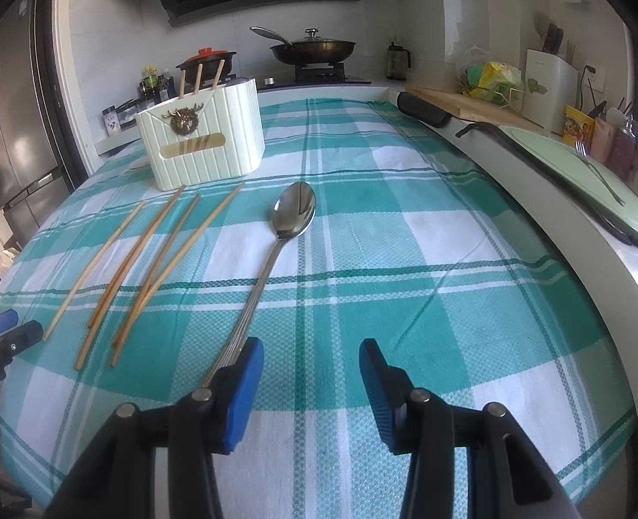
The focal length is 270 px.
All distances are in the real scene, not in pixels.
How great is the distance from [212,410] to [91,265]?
0.27m

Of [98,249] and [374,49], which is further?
[374,49]

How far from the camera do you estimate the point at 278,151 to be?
0.39 m

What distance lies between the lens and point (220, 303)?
0.18m

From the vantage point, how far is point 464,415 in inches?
2.55

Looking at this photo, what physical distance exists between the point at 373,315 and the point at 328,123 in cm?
46.4

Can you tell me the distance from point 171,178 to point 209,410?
347 mm

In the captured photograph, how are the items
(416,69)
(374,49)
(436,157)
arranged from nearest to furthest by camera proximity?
1. (436,157)
2. (416,69)
3. (374,49)

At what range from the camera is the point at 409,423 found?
0.07 metres

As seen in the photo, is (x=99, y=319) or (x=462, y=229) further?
(x=462, y=229)

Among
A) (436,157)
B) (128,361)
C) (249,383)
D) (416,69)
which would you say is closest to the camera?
(249,383)

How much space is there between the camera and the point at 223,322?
16.6 centimetres

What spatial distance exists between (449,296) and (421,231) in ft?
0.24

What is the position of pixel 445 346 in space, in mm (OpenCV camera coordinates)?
(78, 52, 143)

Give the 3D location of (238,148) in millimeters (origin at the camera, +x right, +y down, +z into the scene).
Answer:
(-101, -143, 307)

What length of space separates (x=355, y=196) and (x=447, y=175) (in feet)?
0.47

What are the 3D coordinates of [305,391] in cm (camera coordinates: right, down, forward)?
(-0.7, 7.0, 13.0)

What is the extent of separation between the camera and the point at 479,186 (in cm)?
28.7

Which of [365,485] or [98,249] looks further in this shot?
[98,249]

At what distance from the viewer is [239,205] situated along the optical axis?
0.904 feet

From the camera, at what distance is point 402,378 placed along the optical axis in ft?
0.27

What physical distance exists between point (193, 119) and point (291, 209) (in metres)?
0.18

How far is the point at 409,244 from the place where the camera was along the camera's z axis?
0.21 m
